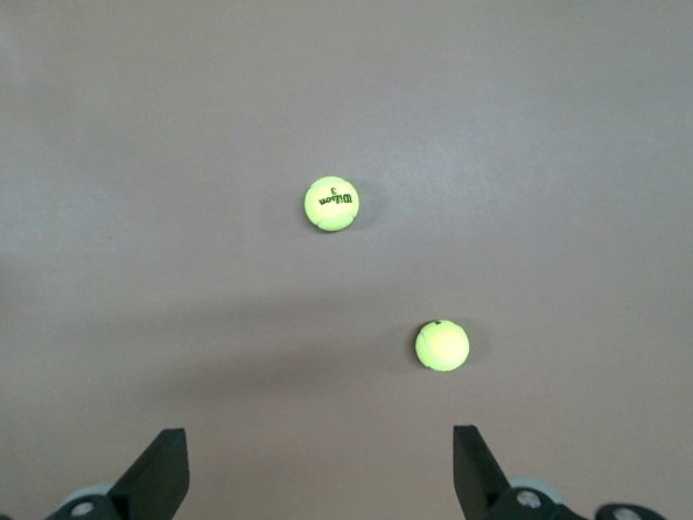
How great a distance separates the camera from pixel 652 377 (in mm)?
622

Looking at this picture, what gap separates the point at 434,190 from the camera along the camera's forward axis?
608 millimetres

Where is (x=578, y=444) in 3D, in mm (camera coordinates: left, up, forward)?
(-331, -265, 632)

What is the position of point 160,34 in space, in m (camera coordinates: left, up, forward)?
(0.245, 0.297, 0.598)

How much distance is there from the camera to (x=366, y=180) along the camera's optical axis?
0.609 meters

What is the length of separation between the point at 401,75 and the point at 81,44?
1.397 ft

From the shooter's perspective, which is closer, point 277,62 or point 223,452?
point 277,62

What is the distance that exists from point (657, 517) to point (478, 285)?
0.534 m

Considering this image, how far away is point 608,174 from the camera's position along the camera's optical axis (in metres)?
0.601

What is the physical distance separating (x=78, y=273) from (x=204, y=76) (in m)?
0.320

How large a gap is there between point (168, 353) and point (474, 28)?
603 mm

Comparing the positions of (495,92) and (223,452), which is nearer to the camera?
(495,92)

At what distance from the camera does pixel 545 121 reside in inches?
23.53

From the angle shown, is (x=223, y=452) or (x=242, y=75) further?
(x=223, y=452)

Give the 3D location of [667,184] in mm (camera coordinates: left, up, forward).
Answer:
(-432, 101, 600)

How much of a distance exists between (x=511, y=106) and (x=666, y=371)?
42.8 cm

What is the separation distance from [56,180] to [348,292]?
1.395ft

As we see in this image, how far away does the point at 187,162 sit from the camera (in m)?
0.610

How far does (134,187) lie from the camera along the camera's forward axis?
0.614 m

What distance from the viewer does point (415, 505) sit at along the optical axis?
2.111 ft

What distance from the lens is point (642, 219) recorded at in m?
0.604
